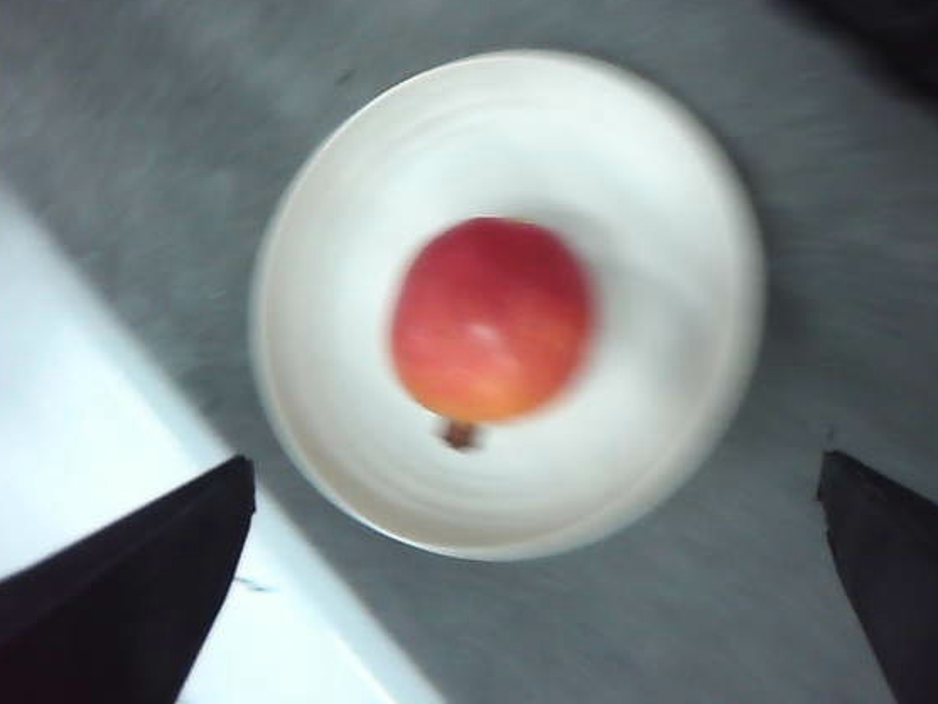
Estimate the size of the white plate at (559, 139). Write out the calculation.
Real span ≈ 21.0 cm
Opposite edges: (253, 304), (761, 304)
Span in pixels = 761 - 253 = 508 px
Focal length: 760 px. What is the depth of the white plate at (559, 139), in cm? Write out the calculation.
Depth = focal length · real span / span in pixels = 760 · 21.0 / 508 = 31.4 cm
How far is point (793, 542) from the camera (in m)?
0.298
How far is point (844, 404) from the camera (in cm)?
30.3
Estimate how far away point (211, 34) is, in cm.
36.8
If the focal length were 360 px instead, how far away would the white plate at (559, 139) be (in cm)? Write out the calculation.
Depth = focal length · real span / span in pixels = 360 · 21.0 / 508 = 14.9 cm
